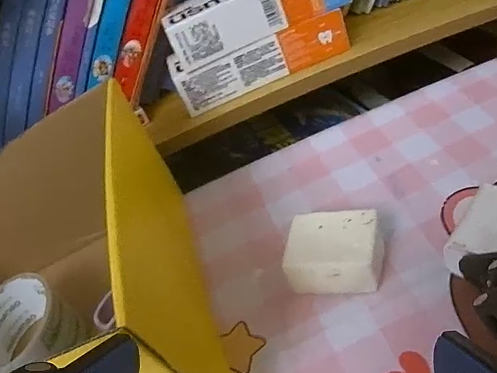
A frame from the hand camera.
Depth-wise, of the white foam block near 335,252 and the yellow box, the nearer is the white foam block.
distance from the yellow box near 80,202 to the tape roll near 22,324 is roughly 10.5 centimetres
The tape roll near 22,324 sits 32.0 centimetres from the camera.
The white foam block near 335,252 is approximately 5.6 centimetres in width.
